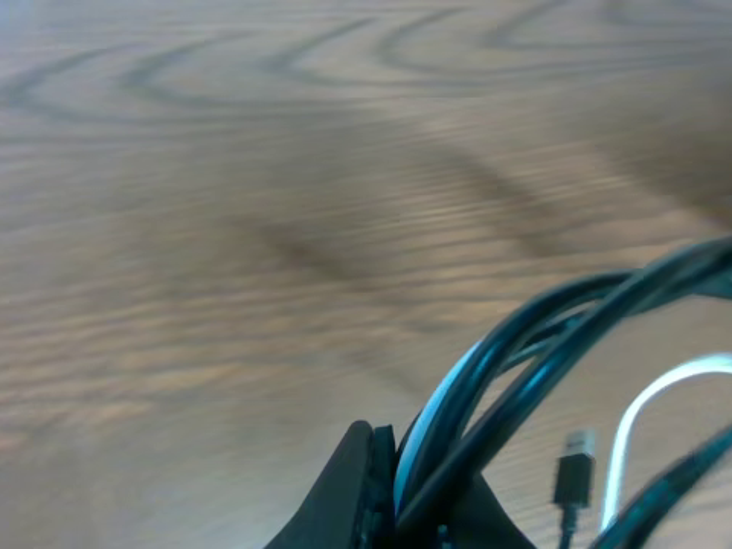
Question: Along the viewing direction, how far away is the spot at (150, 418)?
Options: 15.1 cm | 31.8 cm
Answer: 31.8 cm

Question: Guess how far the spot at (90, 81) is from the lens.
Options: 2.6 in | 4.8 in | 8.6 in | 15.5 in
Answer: 15.5 in

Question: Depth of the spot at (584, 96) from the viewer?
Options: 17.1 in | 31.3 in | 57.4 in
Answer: 17.1 in

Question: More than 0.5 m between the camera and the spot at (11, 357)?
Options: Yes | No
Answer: No

